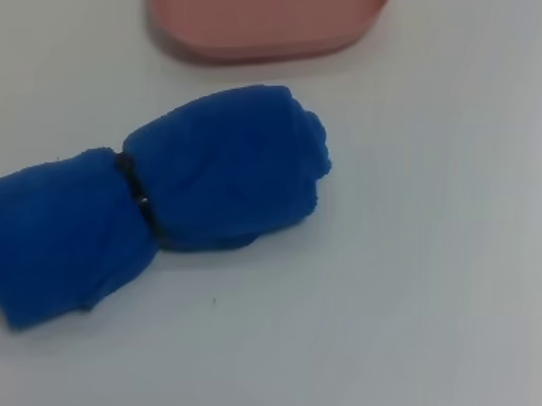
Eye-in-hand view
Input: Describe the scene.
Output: A rolled blue cloth, held by a dark band around its middle, lies on a plain whitish surface. Part of a pinkish object with rounded corners shows at the top edge. The right side of the surface is empty.
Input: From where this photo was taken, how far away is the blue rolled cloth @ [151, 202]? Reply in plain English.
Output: I'd say 15.9 in.
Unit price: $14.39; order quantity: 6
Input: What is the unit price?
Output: $14.39
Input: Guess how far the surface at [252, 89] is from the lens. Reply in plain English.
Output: Estimated at 16.7 in.
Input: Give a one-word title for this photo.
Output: Bundle
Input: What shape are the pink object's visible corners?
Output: Rounded
